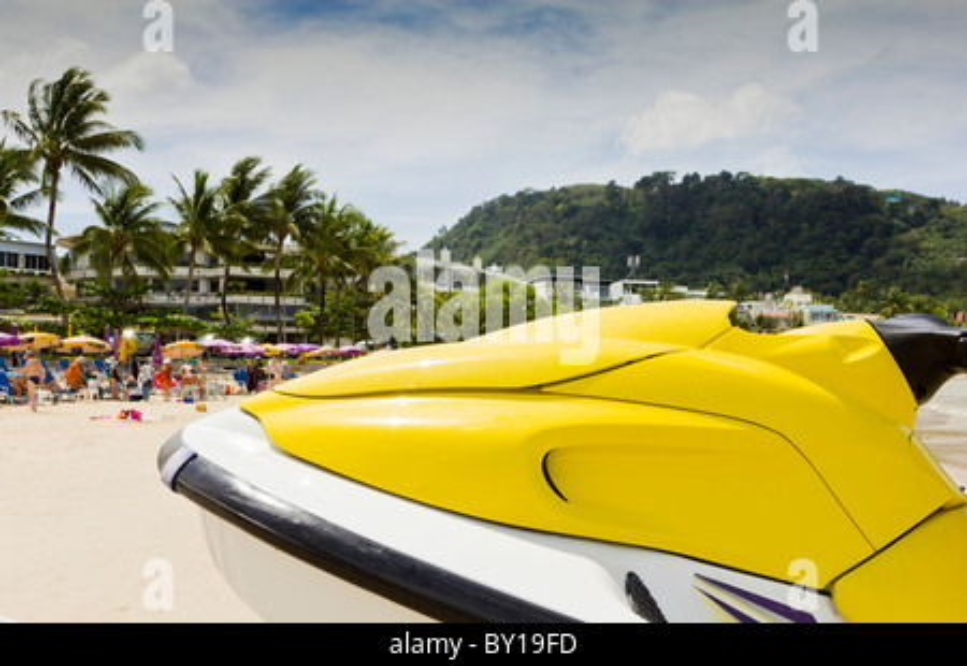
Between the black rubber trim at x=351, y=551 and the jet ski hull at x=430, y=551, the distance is 14.8 centimetres.
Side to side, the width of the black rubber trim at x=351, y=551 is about 8.3 centimetres.
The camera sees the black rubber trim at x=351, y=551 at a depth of 169.6 centimetres.
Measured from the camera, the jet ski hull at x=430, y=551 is 168.5 centimetres away.
